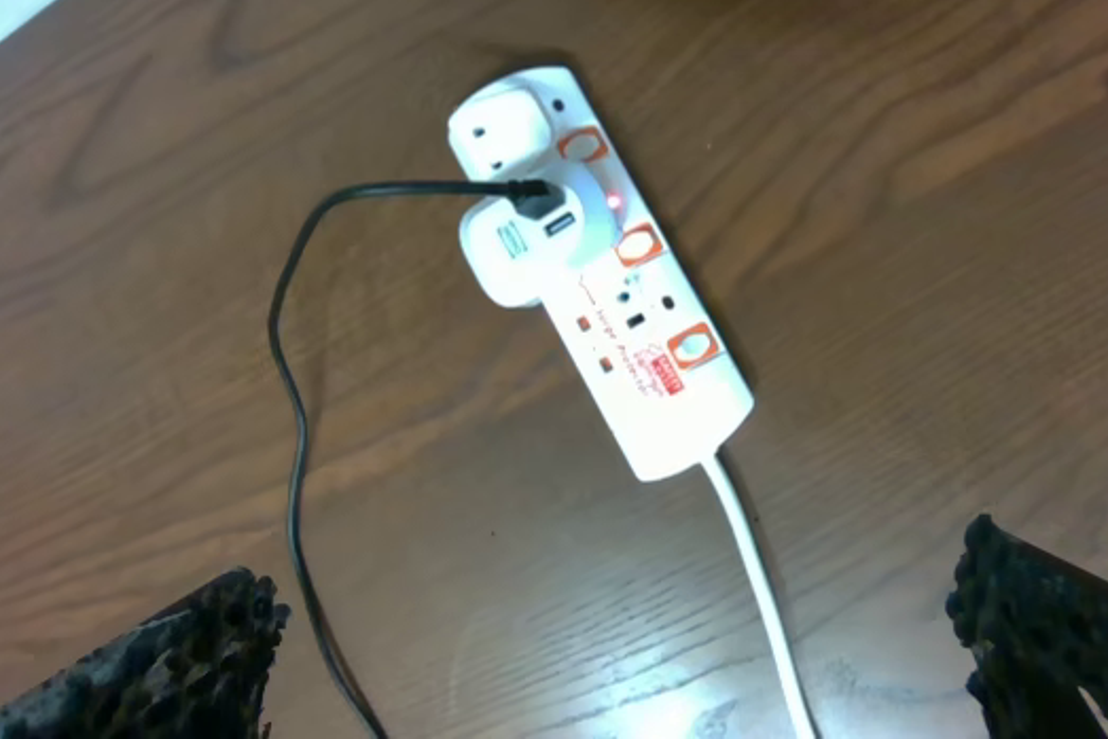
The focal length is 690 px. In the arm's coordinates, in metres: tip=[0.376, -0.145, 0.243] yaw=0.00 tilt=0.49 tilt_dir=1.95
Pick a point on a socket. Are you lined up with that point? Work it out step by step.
Socket: at (604, 263)
Going straight down, the gripper lands at: (685, 444)
Offset right in the picture ≈ -0.037 m
Offset up in the picture ≈ 0.084 m
Picture right, in the arm's axes = (cos(yaw), sin(yaw)) = (cos(0.00), sin(0.00)) = (1.000, 0.000)
Picture up, in the arm's axes = (-sin(yaw), cos(yaw)) = (0.000, 1.000)
Move = offset right × picture right + offset up × picture up = -0.037 × (1.000, 0.000) + 0.084 × (0.000, 1.000) = (-0.037, 0.084) m
Goal = tip + move = (0.376, -0.145) + (-0.037, 0.084) = (0.339, -0.061) m
Distance to move = √((-0.037)² + 0.084²) = 0.092 m
Lined up (within 0.02 m)? 0.092 ≥ 0.02, so no
